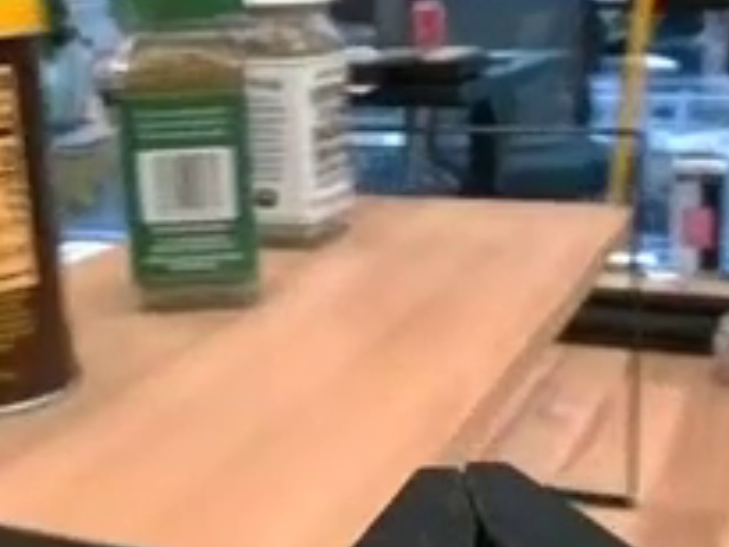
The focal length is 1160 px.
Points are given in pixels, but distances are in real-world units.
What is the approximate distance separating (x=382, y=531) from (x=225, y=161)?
30.2 centimetres

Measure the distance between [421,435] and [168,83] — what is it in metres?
0.154

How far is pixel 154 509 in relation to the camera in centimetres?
24.7

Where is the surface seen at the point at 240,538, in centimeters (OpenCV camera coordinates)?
(-2.6, 5.4, 23.3)

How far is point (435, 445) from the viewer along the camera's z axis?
27.5 centimetres

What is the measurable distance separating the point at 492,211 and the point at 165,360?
0.739ft

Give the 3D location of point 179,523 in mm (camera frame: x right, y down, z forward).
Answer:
(-39, 53, 241)

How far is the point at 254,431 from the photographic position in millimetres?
286

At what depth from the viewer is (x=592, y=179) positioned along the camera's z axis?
298.1 centimetres

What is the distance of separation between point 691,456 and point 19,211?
43.5 centimetres

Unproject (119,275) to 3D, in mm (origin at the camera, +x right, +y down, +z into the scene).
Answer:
(-95, 1, 441)

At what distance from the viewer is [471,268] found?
43.4 centimetres

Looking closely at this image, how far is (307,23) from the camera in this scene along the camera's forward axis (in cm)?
46.1

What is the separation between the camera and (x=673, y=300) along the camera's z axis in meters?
0.830

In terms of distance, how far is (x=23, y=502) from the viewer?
9.96 inches

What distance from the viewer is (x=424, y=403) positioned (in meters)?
0.300
